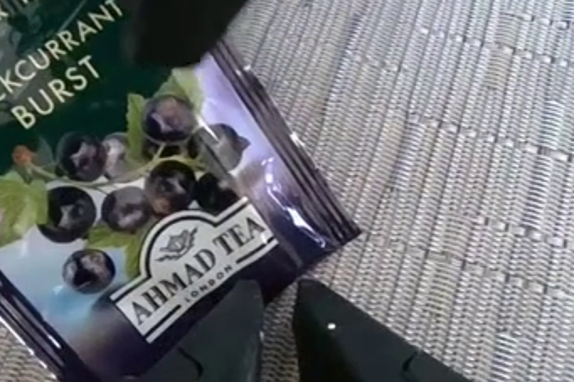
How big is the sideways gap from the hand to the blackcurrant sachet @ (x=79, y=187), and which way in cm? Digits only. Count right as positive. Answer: -3.9
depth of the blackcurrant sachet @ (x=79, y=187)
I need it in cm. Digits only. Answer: 10.3
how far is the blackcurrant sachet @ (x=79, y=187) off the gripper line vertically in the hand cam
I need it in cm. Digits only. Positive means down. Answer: -2.4
